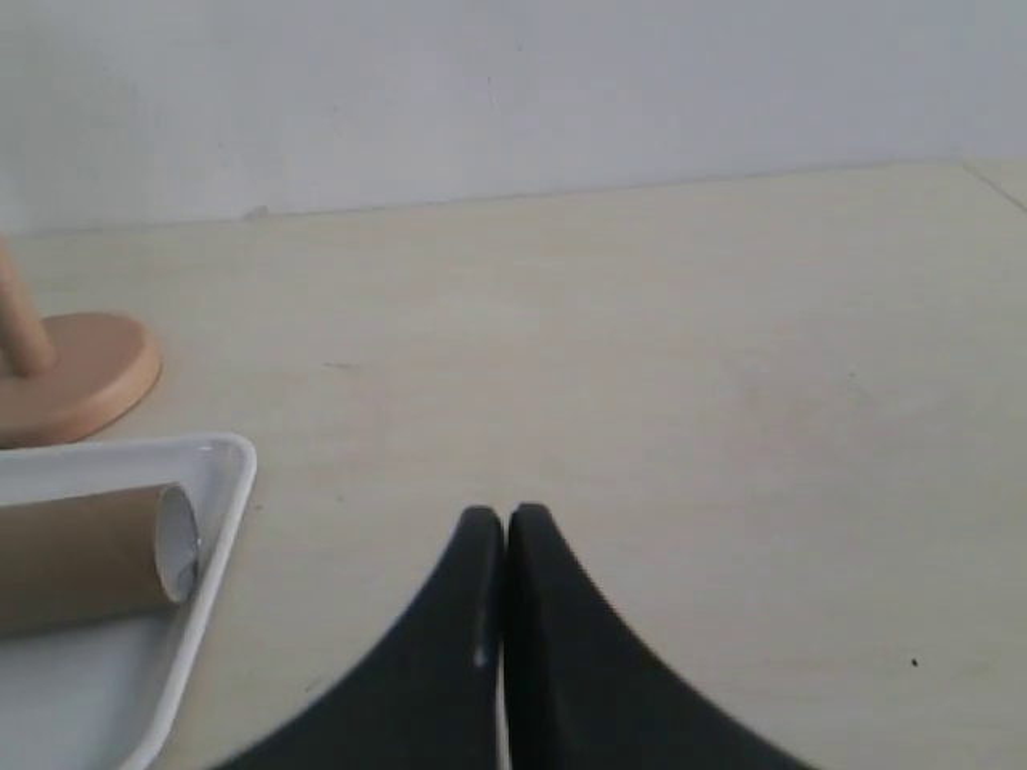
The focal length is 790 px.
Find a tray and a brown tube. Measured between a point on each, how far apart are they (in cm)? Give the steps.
Tray: at (90, 697), depth ≈ 30.8 cm
Brown tube: at (108, 554), depth ≈ 31.1 cm
Gap across the image ≈ 5.5 cm
Depth gap = 31.1 − 30.8 = 0.3 cm
Distance = √(gap across the image² + depth gap²) = √(5.5² + 0.3²) = 5.5 cm
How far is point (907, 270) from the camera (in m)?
0.525
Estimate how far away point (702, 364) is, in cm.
45.6
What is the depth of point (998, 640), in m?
0.296
